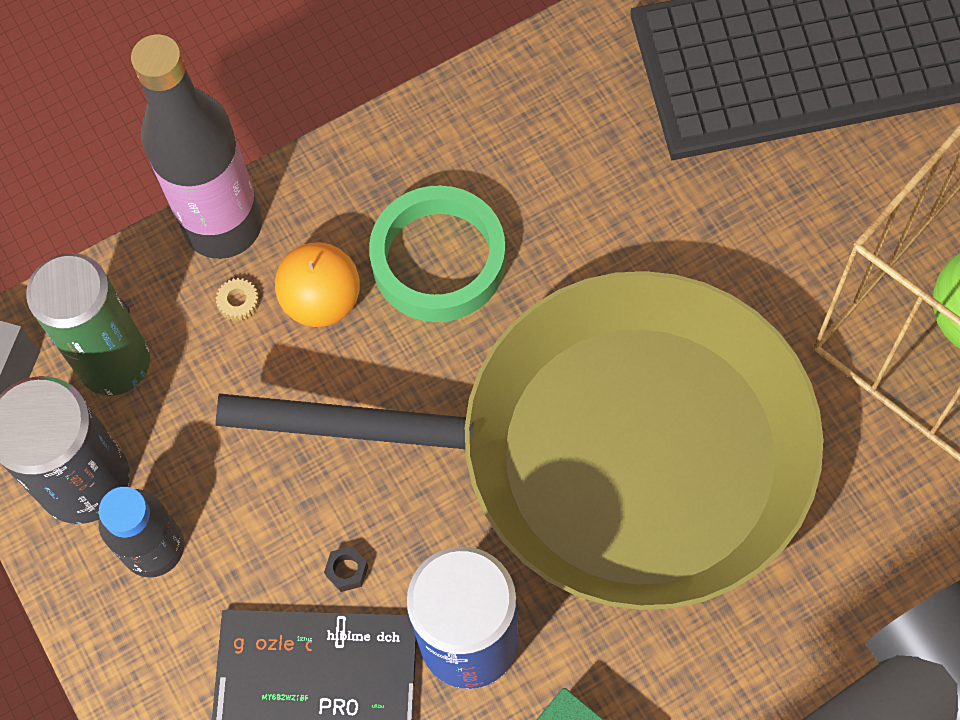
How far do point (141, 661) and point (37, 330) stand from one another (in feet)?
0.852

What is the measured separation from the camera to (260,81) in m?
2.268

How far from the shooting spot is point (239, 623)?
3.683 ft

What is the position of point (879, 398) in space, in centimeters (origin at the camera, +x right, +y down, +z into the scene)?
(27.9, 2.7, 117.2)

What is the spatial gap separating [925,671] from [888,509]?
42.5cm

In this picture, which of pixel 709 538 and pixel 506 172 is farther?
pixel 506 172

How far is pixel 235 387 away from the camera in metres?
1.197

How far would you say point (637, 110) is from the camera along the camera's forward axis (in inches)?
49.93

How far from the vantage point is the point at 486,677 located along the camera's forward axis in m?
1.084

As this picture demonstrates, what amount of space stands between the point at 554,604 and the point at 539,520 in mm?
59

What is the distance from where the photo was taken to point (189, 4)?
2318mm

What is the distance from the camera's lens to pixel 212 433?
46.65 inches

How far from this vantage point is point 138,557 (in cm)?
109.9

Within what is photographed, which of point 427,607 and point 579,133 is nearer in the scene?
point 427,607

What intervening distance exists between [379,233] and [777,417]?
0.312m

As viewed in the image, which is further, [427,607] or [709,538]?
[709,538]

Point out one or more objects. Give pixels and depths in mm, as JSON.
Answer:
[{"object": "can", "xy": [59, 448], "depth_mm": 1055}]

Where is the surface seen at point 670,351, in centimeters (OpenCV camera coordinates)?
(13.5, -0.6, 119.1)
